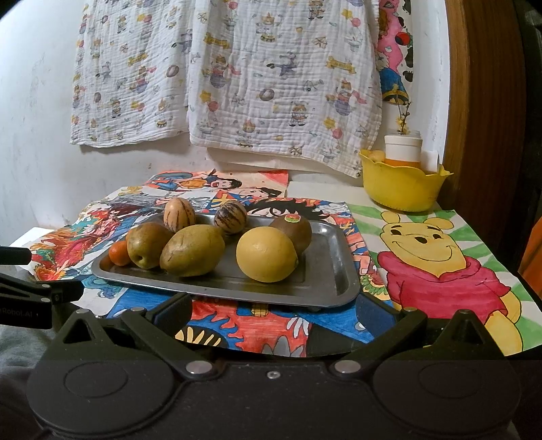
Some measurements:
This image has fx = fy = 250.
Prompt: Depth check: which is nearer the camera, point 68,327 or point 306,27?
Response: point 68,327

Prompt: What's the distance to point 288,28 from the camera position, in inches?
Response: 18.0

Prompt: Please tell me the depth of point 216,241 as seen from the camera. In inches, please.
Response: 10.0

